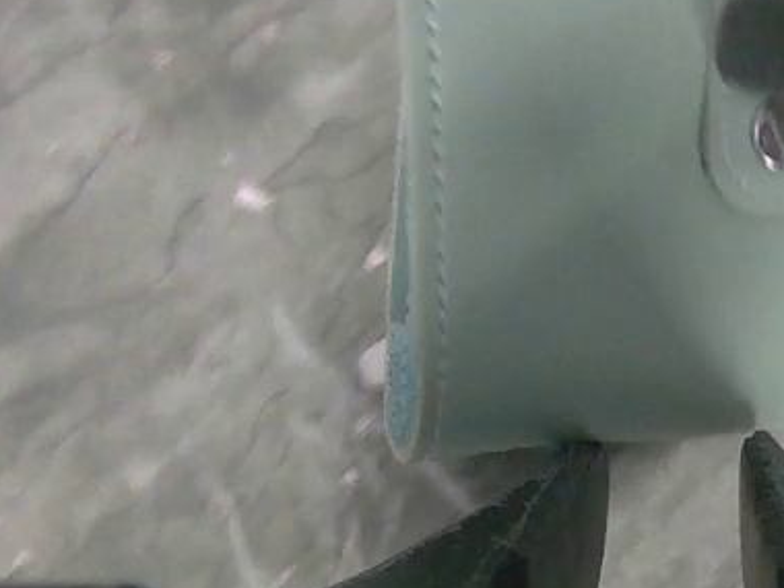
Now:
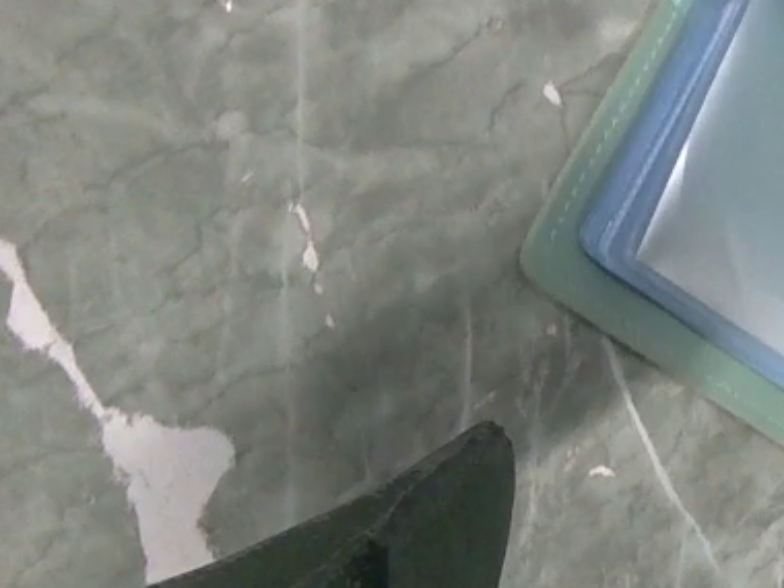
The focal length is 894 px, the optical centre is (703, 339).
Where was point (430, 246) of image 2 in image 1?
[134, 435]
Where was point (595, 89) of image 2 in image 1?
[316, 173]
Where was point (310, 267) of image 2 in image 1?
out of view
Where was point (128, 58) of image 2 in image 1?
out of view
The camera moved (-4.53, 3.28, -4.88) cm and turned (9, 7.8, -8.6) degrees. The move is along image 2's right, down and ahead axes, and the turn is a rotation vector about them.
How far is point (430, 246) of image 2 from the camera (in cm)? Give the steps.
Same point in image 1: (134, 435)
Lens distortion: small
Without the rotation = (134, 435) rotated by (-9, -7.8, 8.6) degrees = (-92, 490)
Shift in x = -92 - 430 = -522 px
Pixels from centre = -92 - 703 = -795 px
Depth = (focal length * move right - pixels from centre * move ahead) / shift = (894 * (-4.53) - (-795) * (-4.88)) / (-522) = (-4049.82 - 3879.6) / (-522) = -7929.42 / (-522) = 15.2 cm
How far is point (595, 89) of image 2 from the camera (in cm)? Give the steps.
Same point in image 1: (316, 173)
Lens distortion: small
Without the rotation = (316, 173) rotated by (-9, -7.8, 8.6) degrees = (194, 241)
Shift in x = 194 - 595 = -401 px
Pixels from centre = 194 - 703 = -509 px
Depth = (focal length * move right - pixels from centre * move ahead) / shift = (894 * (-4.53) - (-509) * (-4.88)) / (-401) = (-4049.82 - 2483.92) / (-401) = -6533.74 / (-401) = 16.3 cm
